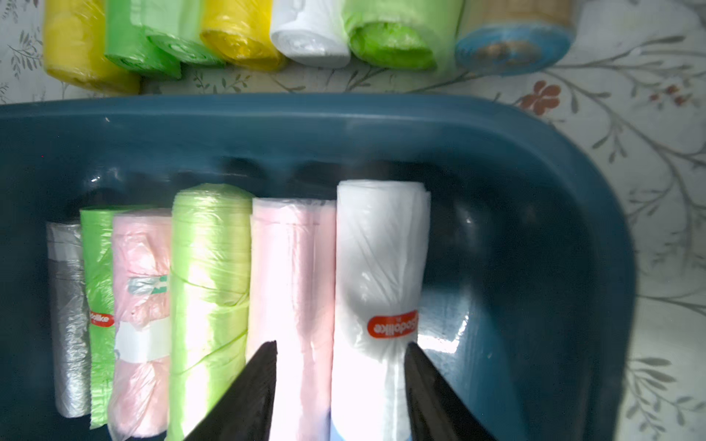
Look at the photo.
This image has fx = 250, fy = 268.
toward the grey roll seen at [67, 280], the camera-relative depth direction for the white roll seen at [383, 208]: farther
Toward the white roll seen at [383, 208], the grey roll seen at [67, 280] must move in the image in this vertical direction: up.
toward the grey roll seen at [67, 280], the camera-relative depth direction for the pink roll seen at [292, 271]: farther
